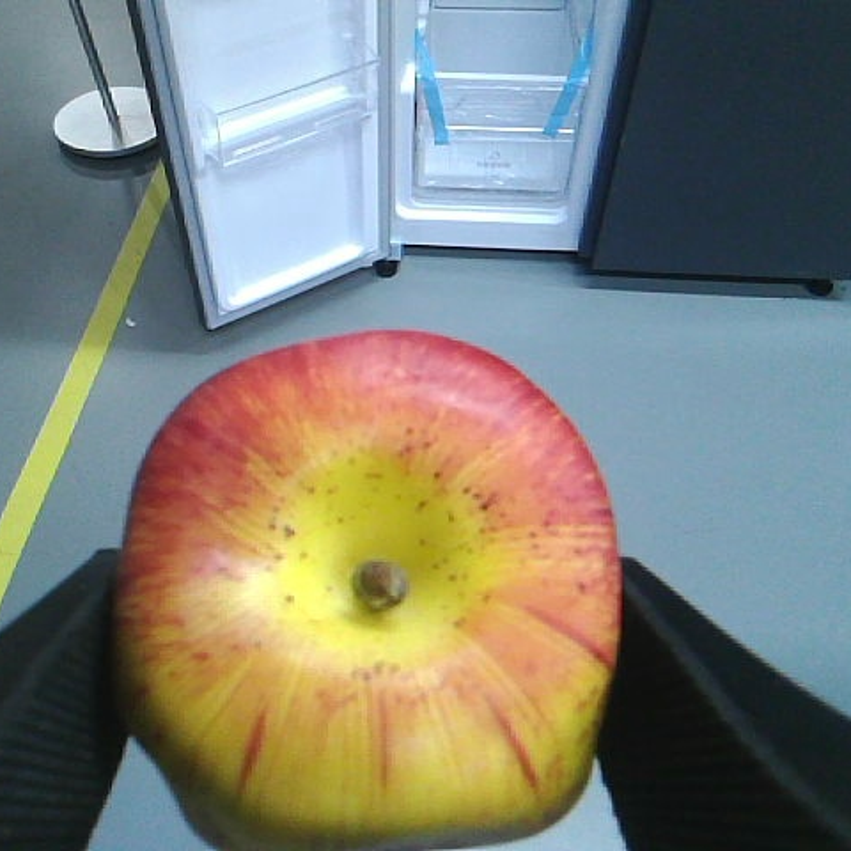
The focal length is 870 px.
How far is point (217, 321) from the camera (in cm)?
153.7
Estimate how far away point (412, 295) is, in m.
1.669
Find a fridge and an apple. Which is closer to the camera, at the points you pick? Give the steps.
Fridge: pixel (339, 133), depth ≈ 140.6 cm
Apple: pixel (369, 580), depth ≈ 10.5 cm
Comparison: 10.5 < 140.6
Closer: apple
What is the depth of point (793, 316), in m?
1.607
